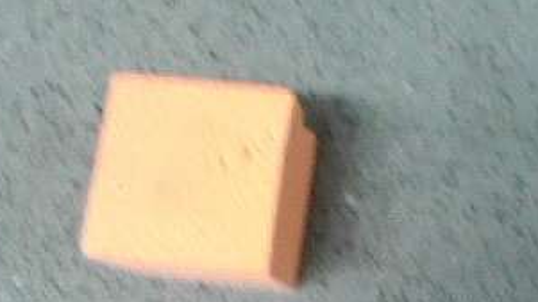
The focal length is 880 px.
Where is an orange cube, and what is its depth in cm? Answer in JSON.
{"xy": [202, 161], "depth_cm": 27.2}
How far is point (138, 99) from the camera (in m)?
0.278
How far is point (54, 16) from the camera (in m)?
0.354
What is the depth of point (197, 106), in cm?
27.6
